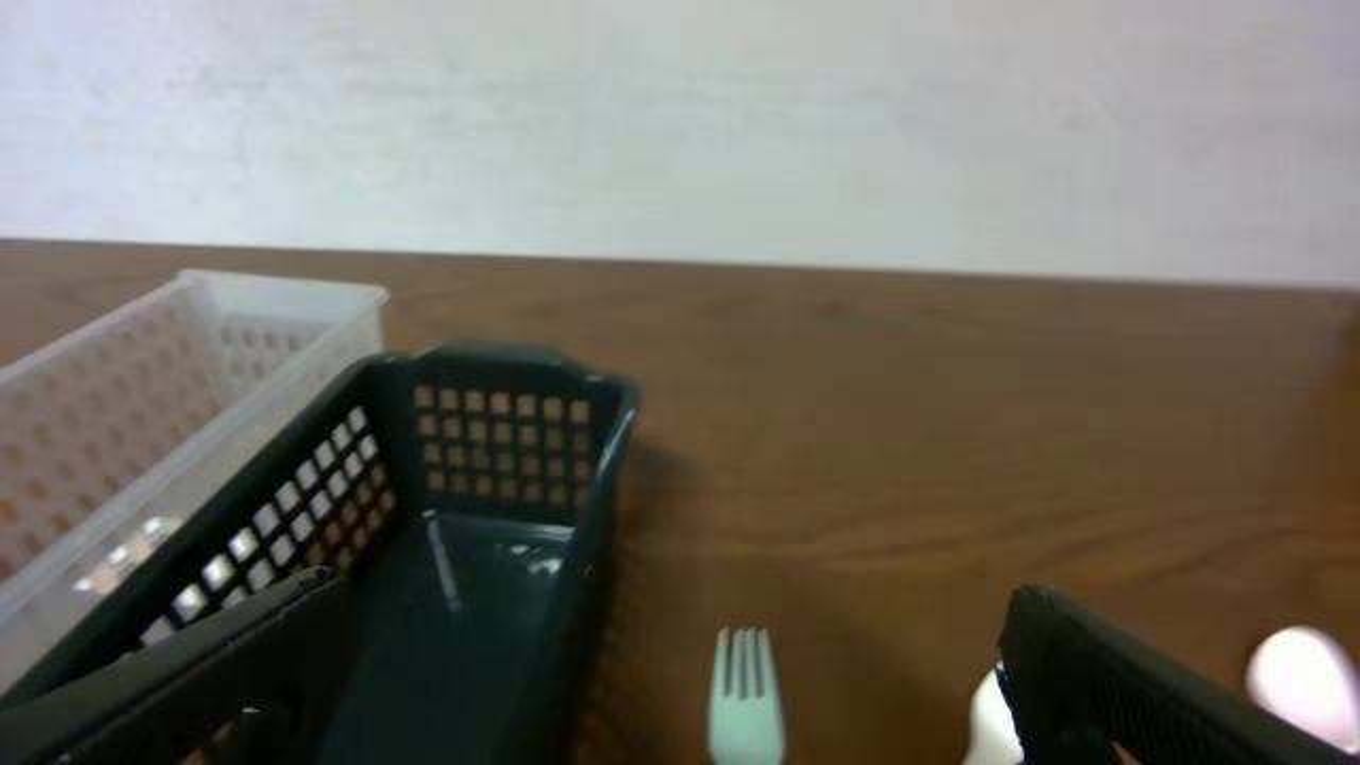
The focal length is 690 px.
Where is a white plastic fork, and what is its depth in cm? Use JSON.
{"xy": [744, 702], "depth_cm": 25.5}
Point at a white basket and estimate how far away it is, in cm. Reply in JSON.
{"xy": [143, 404], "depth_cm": 34.2}
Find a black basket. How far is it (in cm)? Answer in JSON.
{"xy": [432, 481], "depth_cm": 33.3}
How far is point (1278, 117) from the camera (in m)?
0.520
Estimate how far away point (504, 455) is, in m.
0.323
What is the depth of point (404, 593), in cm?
29.7
